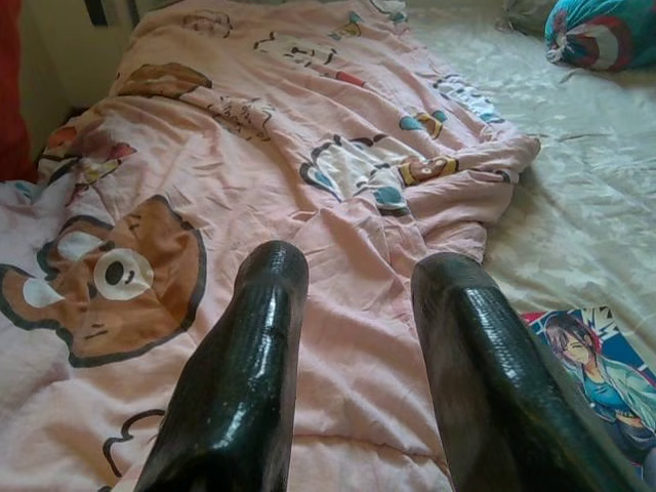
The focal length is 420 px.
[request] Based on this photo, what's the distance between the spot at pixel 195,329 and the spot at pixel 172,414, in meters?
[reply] 0.305m
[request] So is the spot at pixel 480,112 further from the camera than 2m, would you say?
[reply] nope
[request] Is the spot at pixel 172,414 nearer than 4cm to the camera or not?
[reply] nope
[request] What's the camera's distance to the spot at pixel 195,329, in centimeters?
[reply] 35.2cm
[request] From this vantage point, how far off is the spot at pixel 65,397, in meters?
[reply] 0.293m
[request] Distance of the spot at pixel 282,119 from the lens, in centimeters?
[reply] 61.7cm
